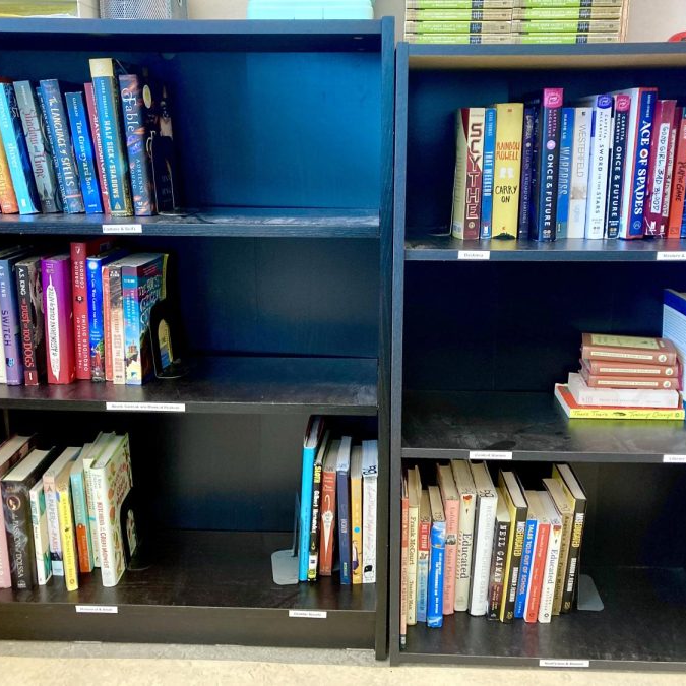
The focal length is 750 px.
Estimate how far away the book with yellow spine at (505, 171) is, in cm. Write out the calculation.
Edges: (509, 102), (505, 238)
Actual size ≈ 28.8 cm
Apparent size = √((509 - 505)² + (238 - 102)²) = 136 px
Distance from the camera = focal length × actual size / apparent size = 750 × 28.8 / 136 = 158.8 cm
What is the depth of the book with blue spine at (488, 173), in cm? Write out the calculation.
Edges: (490, 106), (484, 240)
Actual size ≈ 28.3 cm
Apparent size = √((490 - 484)² + (240 - 106)²) = 134 px
Distance from the camera = focal length × actual size / apparent size = 750 × 28.3 / 134 = 158.4 cm
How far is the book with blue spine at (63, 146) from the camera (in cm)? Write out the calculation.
Edges: (47, 78), (75, 213)
Actual size ≈ 29.7 cm
Apparent size = √((75 - 47)² + (213 - 78)²) = 138 px
Distance from the camera = focal length × actual size / apparent size = 750 × 29.7 / 138 = 161.4 cm
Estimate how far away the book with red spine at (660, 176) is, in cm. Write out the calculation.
Edges: (667, 99), (654, 237)
Actual size ≈ 29.2 cm
Apparent size = √((667 - 654)² + (237 - 99)²) = 139 px
Distance from the camera = focal length × actual size / apparent size = 750 × 29.2 / 139 = 157.6 cm
